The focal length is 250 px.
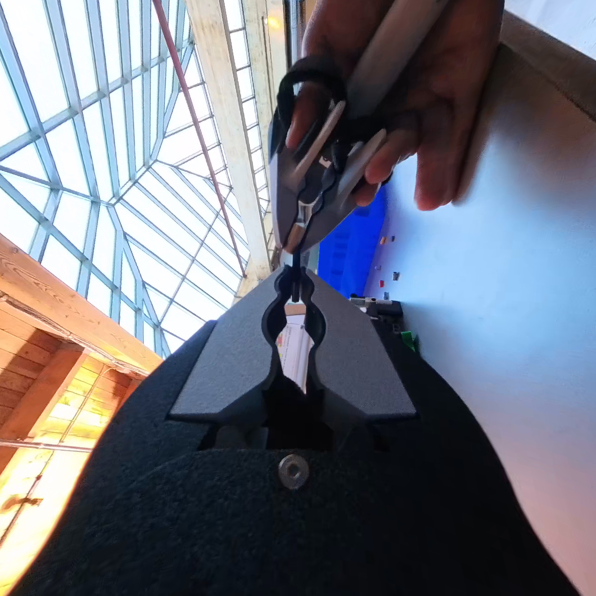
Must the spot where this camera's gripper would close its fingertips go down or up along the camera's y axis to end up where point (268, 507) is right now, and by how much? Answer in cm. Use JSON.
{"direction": "down", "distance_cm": 5.2}

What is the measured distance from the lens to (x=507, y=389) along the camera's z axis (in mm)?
106

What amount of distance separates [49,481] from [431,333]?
408.5 centimetres

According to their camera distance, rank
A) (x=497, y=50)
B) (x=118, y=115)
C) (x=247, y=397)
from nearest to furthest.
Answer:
(x=247, y=397)
(x=497, y=50)
(x=118, y=115)

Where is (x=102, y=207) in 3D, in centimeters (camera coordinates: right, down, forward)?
(-389.9, -181.2, 499.0)

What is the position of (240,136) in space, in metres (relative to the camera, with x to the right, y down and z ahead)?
(-1.152, -3.209, 4.975)

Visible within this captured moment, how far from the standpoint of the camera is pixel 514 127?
12.0cm

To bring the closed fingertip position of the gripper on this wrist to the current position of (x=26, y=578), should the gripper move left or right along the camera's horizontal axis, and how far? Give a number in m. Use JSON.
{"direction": "left", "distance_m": 0.044}

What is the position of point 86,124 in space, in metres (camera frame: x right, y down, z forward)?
(-3.460, -2.835, 4.096)

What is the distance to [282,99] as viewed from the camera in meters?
0.15

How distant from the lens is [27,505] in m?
2.43

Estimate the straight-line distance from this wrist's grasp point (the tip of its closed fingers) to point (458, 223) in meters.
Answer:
0.11

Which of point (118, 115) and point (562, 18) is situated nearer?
point (562, 18)

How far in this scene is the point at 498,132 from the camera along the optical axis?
13.3cm

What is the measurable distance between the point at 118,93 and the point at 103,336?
4.71 m

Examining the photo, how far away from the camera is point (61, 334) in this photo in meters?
2.36

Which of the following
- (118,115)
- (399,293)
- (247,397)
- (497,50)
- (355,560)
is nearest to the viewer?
(355,560)

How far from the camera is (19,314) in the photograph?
2.19m

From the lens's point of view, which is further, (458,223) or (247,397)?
(458,223)

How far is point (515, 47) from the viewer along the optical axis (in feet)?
0.42

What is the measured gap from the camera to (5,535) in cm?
227.3

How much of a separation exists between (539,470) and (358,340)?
7.9 cm

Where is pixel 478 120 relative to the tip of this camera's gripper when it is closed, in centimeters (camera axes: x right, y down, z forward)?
(11.1, -9.4, 0.1)

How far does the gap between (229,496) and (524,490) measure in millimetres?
114

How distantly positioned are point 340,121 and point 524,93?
9.4 cm

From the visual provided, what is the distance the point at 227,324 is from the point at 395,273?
0.815 ft

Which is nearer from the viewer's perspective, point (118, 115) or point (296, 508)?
point (296, 508)
